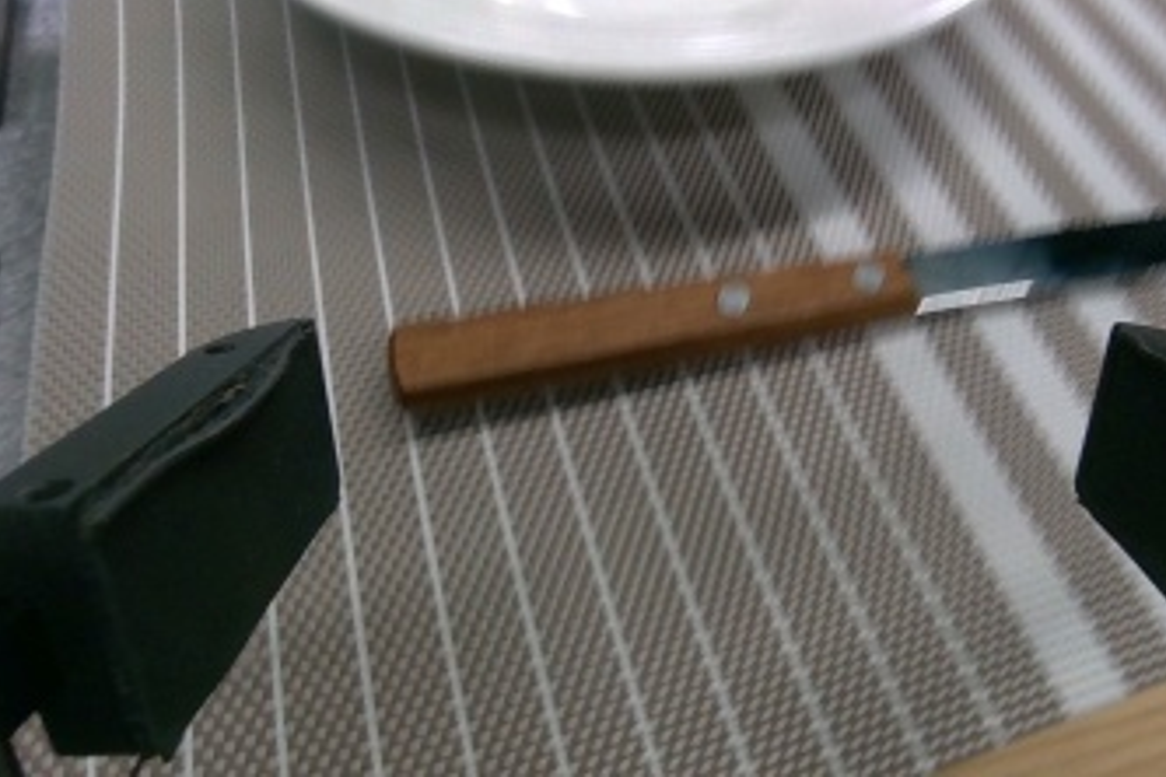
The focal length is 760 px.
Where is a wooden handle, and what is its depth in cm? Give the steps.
Position in the image: (516, 348)
Opposite edges: (392, 369), (911, 290)
Apparent size = sqrt((911 - 392)^2 + (369 - 290)^2) = 525 px
True size ≈ 9.6 cm
Depth = focal length * true size / apparent size = 760 * 9.6 / 525 = 13.9 cm
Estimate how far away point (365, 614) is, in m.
0.120
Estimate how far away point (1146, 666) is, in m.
0.121
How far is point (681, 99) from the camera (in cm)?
18.3
